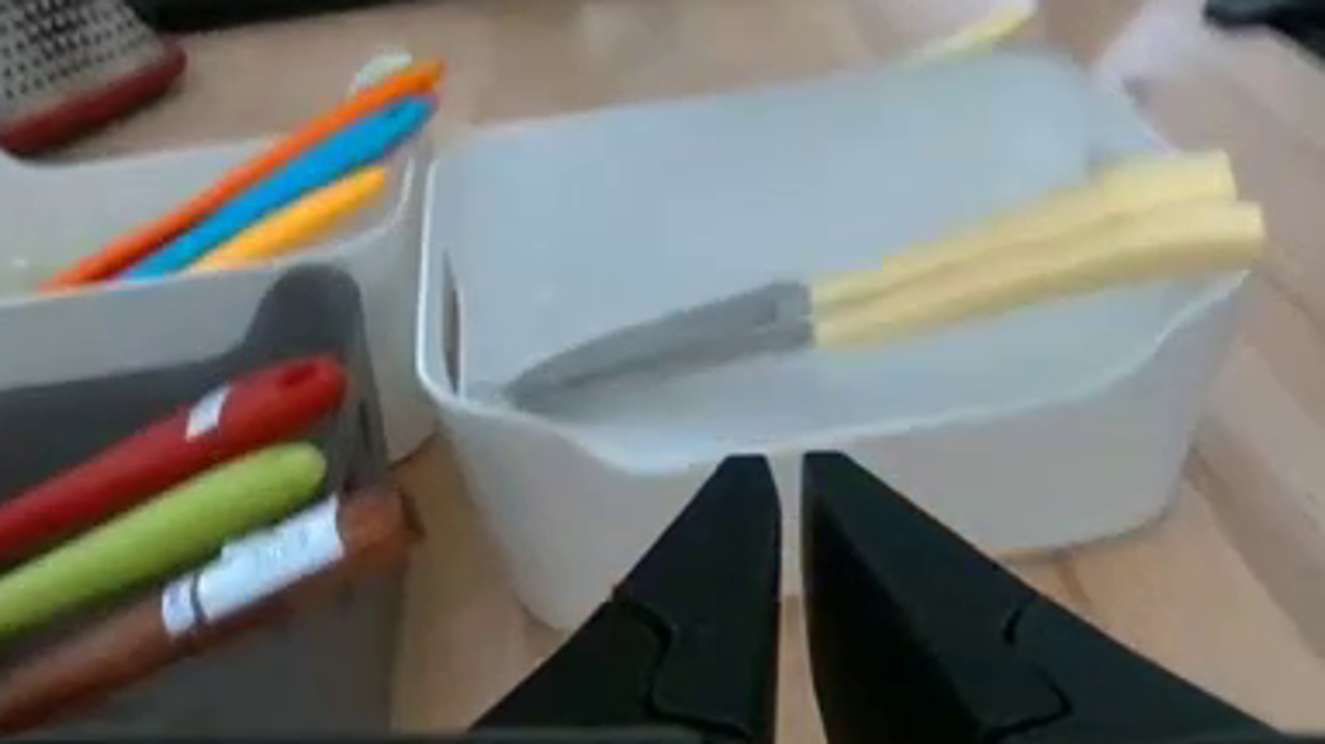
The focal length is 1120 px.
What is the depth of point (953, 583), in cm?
7.6
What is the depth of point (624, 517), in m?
0.252
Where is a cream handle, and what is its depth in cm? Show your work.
Position in the image: (1202, 237)
Opposite edges: (816, 318), (1260, 227)
Size in the image = √((1260 - 816)² + (318 - 227)²) = 453 px
Real size ≈ 10.7 cm
Depth = focal length × real size / size in the image = 1120 × 10.7 / 453 = 26.5 cm
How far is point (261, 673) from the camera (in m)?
0.188
